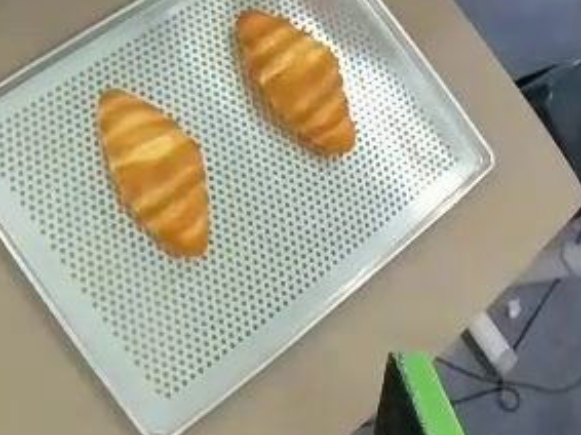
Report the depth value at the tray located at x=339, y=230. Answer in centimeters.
63.9 cm
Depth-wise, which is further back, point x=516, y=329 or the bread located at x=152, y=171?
point x=516, y=329
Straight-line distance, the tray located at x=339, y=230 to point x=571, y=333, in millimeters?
1337 mm
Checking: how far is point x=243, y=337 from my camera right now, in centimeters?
59.5 cm
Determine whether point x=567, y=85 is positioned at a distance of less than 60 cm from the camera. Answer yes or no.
no
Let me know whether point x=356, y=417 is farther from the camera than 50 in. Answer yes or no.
no
